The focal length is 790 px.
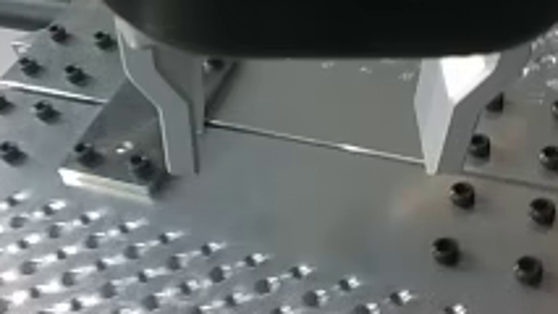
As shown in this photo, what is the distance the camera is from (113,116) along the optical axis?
1.271 feet

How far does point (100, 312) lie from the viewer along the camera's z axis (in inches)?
12.34

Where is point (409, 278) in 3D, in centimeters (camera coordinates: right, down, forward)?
(5.0, 4.6, 30.6)

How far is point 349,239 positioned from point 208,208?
6.4 cm

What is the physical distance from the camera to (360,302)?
0.990 feet

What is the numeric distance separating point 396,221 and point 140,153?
4.80 inches

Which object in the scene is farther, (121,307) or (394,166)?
(394,166)

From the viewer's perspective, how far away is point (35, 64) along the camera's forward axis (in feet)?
1.397

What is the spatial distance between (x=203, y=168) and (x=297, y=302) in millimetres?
85

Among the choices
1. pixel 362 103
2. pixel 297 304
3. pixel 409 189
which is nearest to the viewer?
pixel 297 304

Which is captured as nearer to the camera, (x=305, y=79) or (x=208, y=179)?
(x=208, y=179)

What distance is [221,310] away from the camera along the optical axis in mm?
308

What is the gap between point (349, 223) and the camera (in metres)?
0.329

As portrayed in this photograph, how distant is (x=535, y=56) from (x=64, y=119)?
233mm

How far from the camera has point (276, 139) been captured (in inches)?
14.46

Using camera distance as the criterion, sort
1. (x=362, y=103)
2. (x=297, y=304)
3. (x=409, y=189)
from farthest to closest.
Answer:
1. (x=362, y=103)
2. (x=409, y=189)
3. (x=297, y=304)

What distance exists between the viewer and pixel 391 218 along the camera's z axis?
0.327 metres

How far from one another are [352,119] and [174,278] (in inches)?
4.46

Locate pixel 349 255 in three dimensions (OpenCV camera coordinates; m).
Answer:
(0.028, 0.039, 0.318)

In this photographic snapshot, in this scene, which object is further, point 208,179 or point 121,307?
point 208,179

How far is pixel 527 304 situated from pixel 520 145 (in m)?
0.081

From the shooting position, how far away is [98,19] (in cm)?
45.3

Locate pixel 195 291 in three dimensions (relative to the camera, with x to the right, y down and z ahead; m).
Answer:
(-0.033, 0.053, 0.315)
